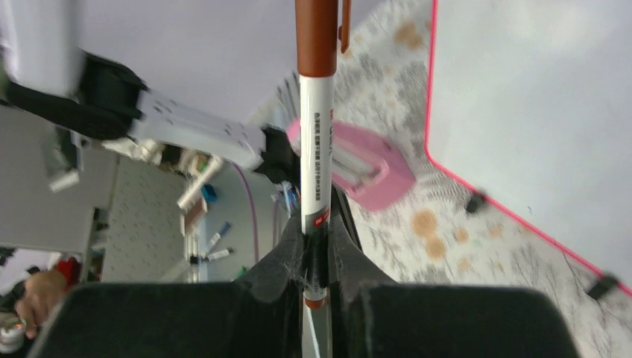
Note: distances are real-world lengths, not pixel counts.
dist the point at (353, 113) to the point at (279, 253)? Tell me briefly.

~57 cm

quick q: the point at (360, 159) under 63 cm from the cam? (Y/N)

Y.

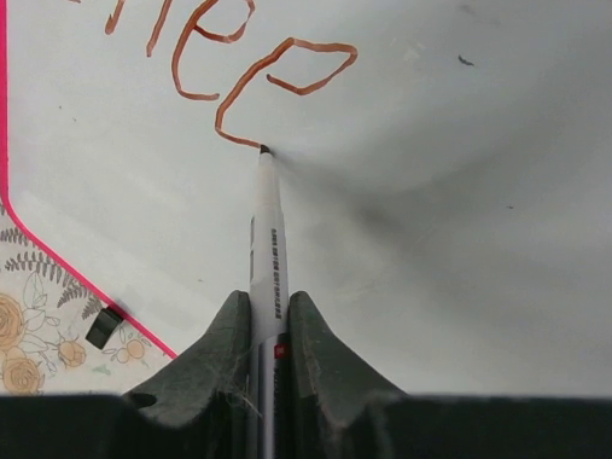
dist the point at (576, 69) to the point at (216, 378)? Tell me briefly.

~10 cm

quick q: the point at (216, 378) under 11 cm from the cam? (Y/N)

Y.

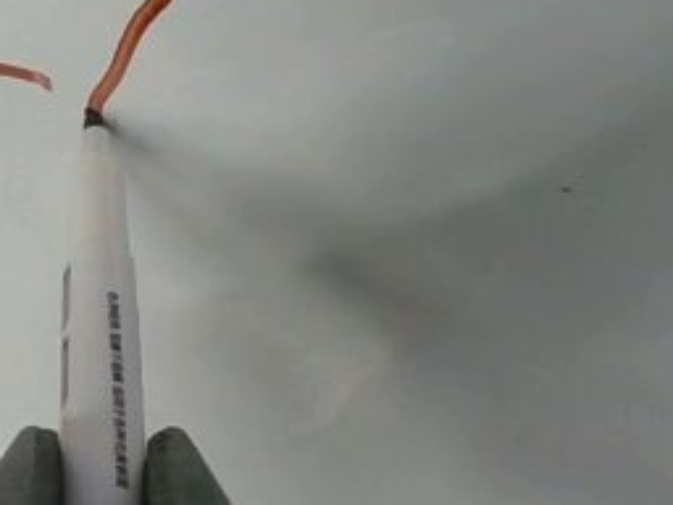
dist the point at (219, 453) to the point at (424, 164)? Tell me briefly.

~8 cm

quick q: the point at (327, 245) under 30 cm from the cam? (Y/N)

Y.

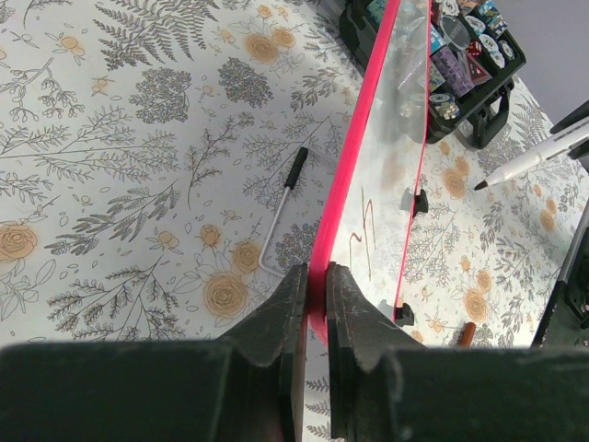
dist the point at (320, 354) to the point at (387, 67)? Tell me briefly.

~27 cm

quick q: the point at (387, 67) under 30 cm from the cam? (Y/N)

Y.

